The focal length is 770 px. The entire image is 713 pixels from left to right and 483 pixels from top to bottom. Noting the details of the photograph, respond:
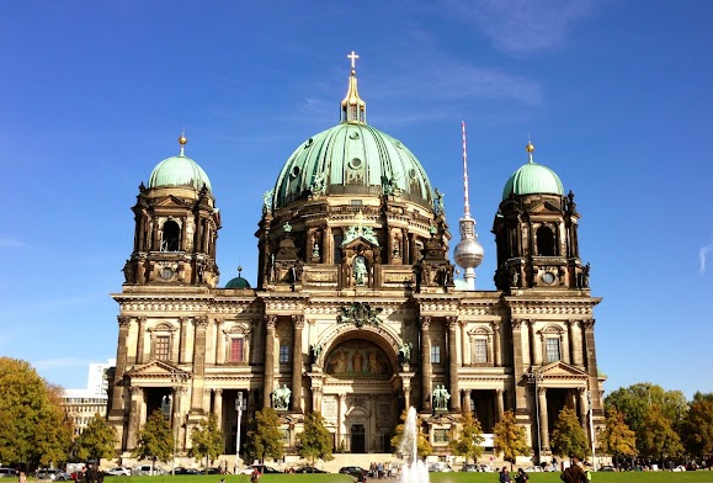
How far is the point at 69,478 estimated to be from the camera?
216 feet

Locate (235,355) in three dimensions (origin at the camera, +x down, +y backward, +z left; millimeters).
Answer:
(11240, -75851, 11886)

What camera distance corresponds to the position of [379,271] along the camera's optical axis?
79.3 meters

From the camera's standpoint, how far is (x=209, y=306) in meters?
76.2

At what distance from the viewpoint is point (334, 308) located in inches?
3026

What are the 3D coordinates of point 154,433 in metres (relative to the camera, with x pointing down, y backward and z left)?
(16.38, -65.82, 17.25)

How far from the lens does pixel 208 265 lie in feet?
259

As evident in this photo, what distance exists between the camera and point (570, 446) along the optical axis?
67.6 meters

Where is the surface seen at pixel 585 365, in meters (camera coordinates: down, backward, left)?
(12.12, -74.64, -22.41)

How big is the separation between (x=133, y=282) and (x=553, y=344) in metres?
42.0

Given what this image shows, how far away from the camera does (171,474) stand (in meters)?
62.7

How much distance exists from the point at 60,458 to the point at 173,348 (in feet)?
52.1

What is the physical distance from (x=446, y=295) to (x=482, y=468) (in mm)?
17056

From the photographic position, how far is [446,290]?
75.7m

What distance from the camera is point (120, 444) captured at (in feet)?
230

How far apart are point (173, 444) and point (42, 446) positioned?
13.5 metres

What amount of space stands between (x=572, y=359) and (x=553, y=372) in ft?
9.00

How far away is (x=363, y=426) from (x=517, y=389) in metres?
16.2
